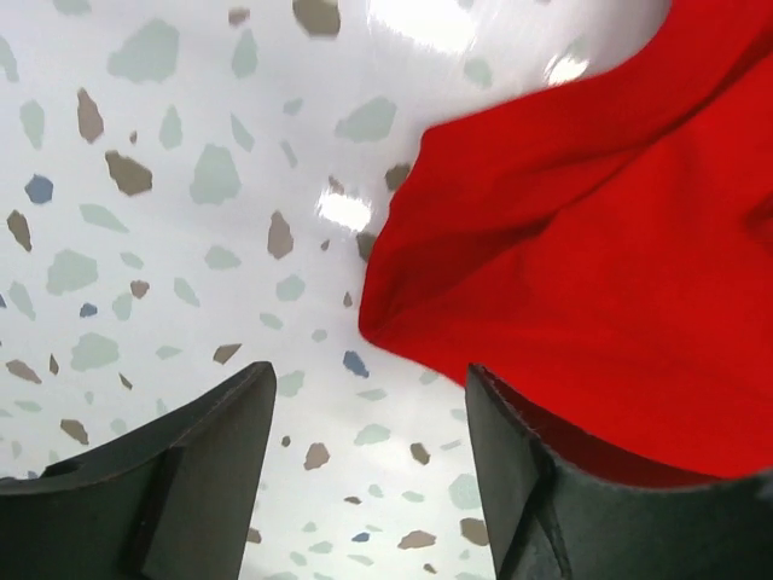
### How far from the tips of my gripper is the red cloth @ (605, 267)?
9.9 cm

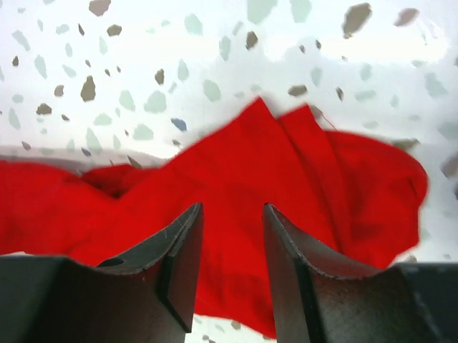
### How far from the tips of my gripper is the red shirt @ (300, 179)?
9.3 cm

